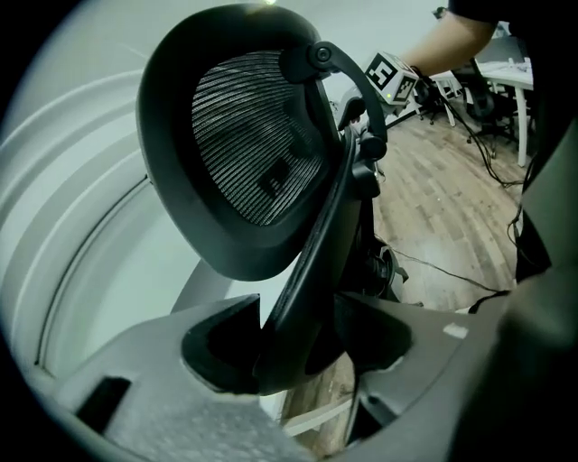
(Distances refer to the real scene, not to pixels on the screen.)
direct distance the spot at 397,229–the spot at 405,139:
1.74 m
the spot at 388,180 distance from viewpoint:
1.37 m
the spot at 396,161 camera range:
1.44 m
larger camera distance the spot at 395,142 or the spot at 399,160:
the spot at 395,142
